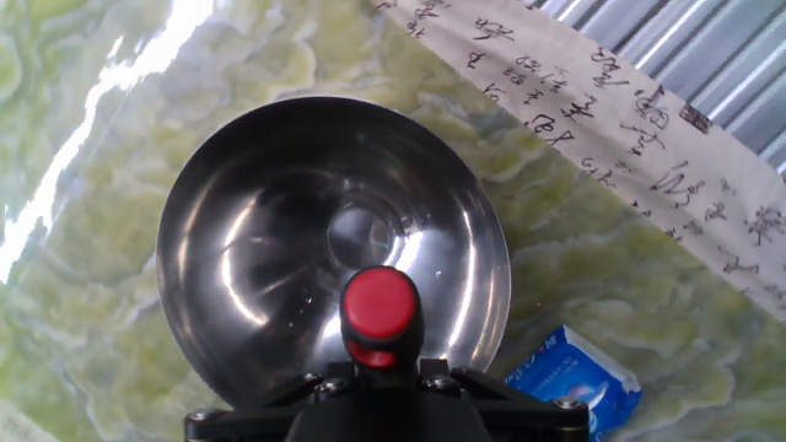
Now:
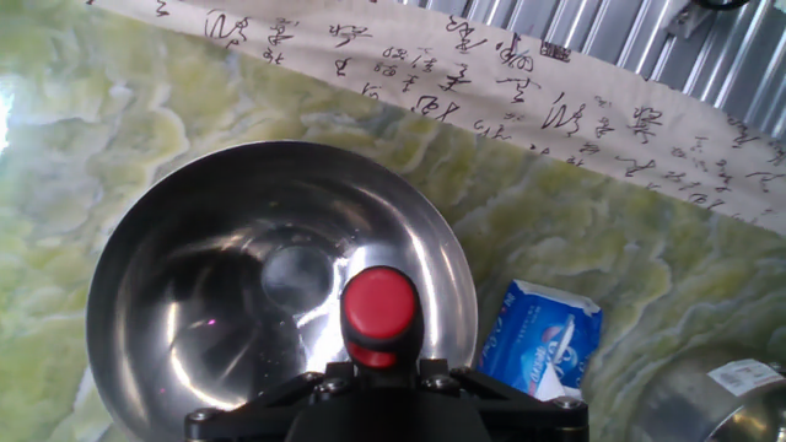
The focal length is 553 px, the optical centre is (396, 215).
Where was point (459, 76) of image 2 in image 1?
[584, 107]
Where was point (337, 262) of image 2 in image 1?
[398, 236]
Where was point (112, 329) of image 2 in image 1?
[183, 214]
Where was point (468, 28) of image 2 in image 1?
[614, 65]
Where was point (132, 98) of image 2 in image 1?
[281, 25]
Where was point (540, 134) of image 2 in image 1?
[647, 194]
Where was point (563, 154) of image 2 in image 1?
[664, 223]
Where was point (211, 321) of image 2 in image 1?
[268, 242]
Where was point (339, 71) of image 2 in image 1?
[470, 63]
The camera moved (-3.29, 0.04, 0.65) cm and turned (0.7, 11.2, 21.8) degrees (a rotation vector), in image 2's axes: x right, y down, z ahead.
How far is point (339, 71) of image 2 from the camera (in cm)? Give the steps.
Same point in image 1: (470, 63)
Lens distortion: small
Without the rotation = (470, 63) rotated by (-0.7, -11.2, -21.8) degrees = (304, 73)
Disparity in x = 304 - 339 = -35 px
Pixels from centre = 304 - 396 = -92 px
Depth = (focal length * move right - pixels from centre * move ahead) / disparity = (553 * (-3.29) - (-92) * 0.65) / (-35) = (-1819.37 - (-59.8)) / (-35) = -1759.57 / (-35) = 50.3 cm
